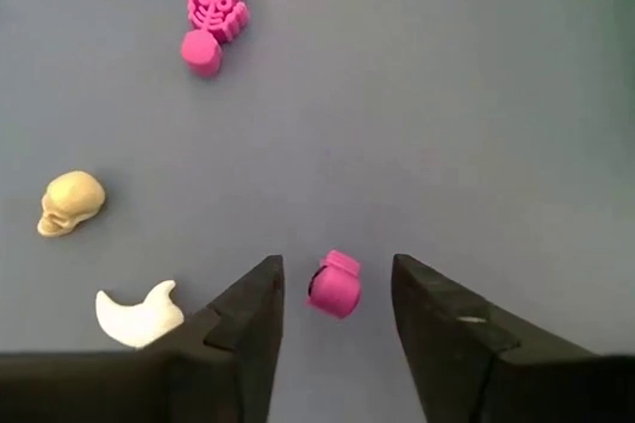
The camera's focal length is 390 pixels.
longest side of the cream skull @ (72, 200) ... 2.4 centimetres
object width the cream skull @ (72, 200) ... 1.5 centimetres
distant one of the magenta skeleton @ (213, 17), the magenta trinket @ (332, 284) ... the magenta skeleton
